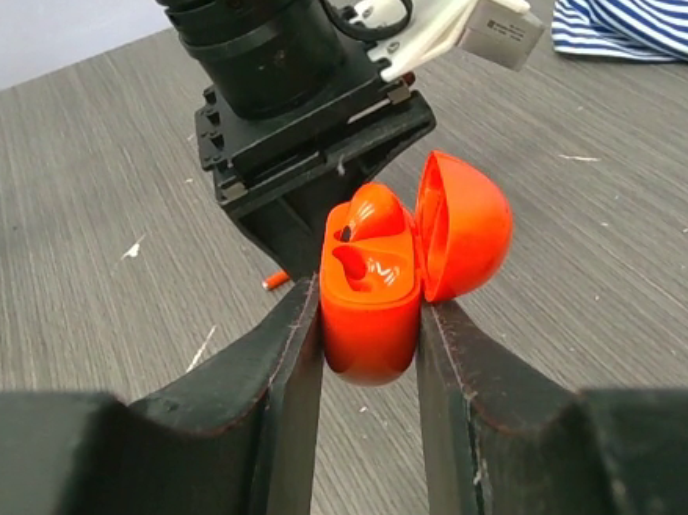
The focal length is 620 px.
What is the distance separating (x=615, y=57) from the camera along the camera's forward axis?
441 mm

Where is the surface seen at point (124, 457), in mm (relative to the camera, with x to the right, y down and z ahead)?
(-15, 13, 43)

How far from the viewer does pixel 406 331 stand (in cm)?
12.2

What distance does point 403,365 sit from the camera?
0.128 m

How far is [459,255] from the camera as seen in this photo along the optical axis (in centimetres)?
11.6

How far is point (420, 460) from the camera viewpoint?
27.0cm

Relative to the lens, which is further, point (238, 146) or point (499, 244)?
point (238, 146)

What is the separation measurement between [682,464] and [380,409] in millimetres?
266

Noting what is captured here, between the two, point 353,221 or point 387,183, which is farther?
point 387,183

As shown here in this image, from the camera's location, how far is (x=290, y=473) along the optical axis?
93 mm

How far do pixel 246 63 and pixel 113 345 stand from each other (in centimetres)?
19.2

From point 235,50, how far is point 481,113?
248 mm

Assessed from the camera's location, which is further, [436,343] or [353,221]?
[353,221]

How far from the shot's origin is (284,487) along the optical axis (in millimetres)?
87

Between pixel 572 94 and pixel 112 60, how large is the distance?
0.441 m

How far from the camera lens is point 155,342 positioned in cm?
34.6

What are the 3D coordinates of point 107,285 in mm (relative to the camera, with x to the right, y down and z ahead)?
(-144, 17, 386)
